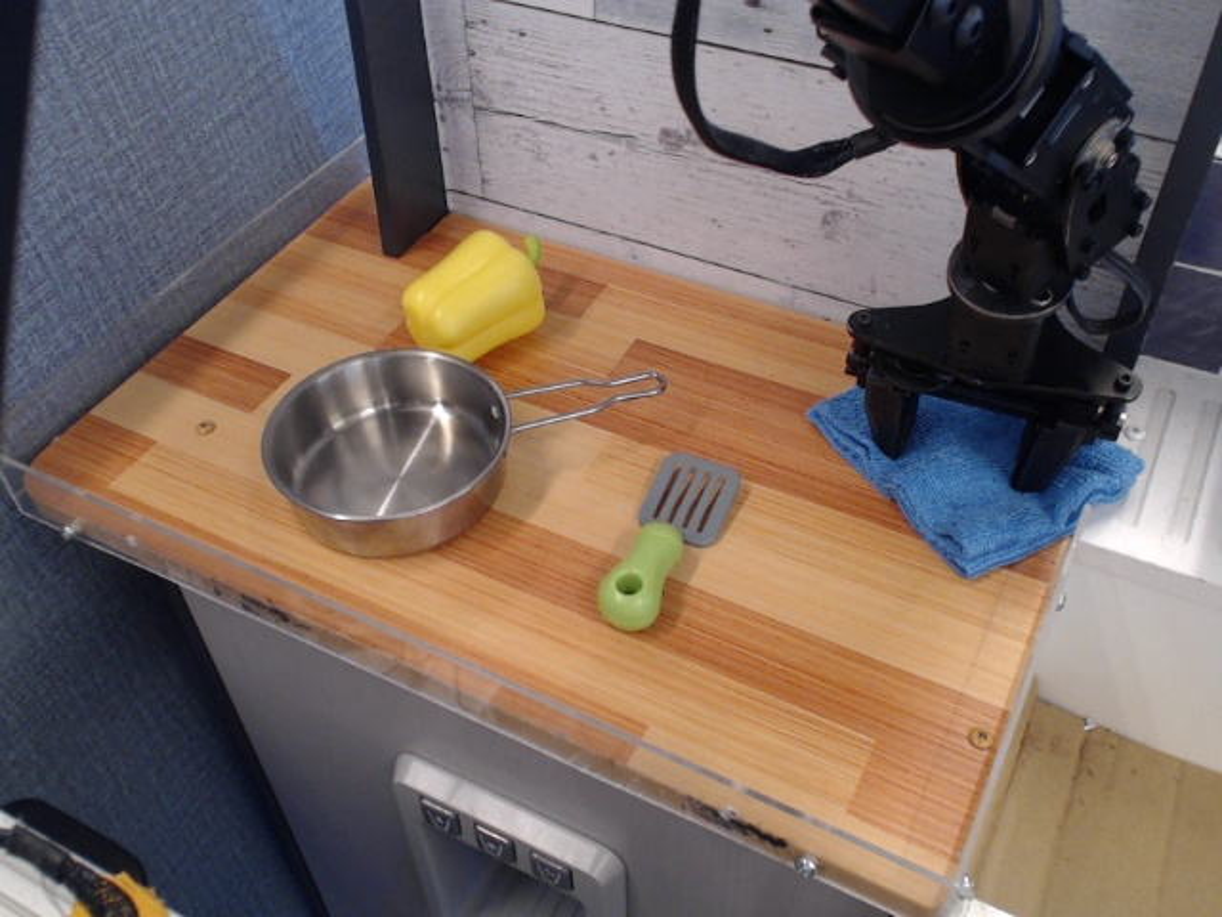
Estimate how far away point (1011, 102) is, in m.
0.26
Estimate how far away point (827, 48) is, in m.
0.25
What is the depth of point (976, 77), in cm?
25.3
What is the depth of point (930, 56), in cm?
23.7
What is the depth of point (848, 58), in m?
0.25
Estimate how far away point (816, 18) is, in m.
0.24
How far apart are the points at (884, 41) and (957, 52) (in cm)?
2.2
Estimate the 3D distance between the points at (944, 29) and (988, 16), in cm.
1.5
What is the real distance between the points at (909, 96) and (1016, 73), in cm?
2.9
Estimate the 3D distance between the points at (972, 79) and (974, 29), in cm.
1.2
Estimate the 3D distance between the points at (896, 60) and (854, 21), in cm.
1.9
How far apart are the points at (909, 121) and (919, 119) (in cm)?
0.2
